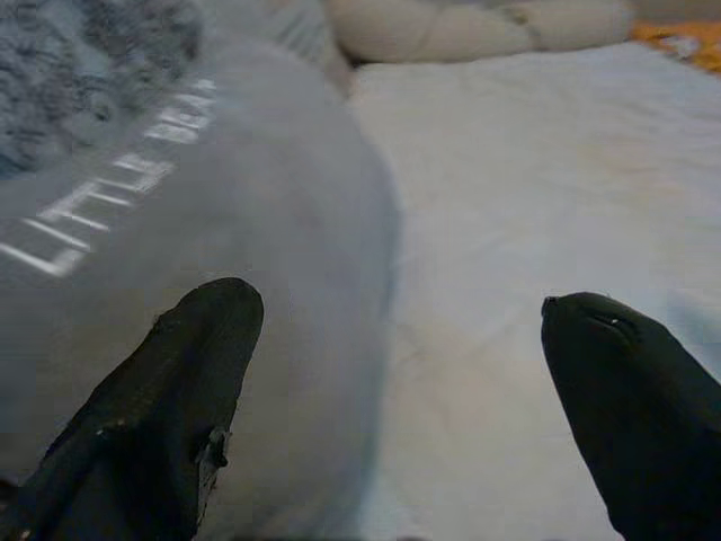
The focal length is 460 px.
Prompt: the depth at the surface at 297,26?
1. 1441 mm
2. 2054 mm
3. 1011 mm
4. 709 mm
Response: 4

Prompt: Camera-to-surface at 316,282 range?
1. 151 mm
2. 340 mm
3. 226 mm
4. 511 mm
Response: 3

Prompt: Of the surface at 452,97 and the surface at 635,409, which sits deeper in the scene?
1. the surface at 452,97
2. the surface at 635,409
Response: 1

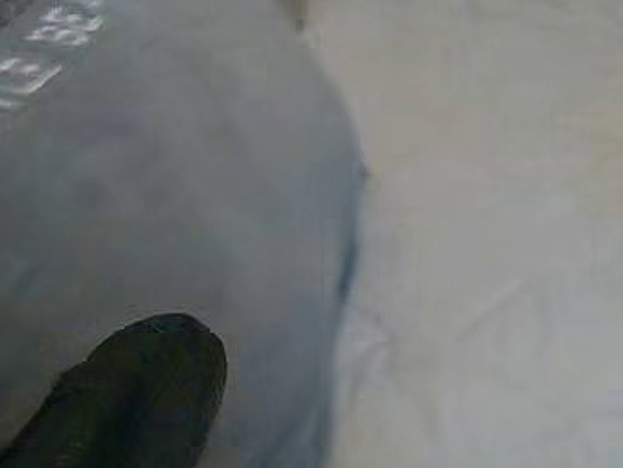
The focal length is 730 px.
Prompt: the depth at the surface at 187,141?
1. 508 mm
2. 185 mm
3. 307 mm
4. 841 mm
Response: 3

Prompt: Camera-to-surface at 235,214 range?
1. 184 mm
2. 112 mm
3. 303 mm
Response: 3

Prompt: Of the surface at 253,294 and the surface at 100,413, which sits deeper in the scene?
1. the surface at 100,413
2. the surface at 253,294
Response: 2

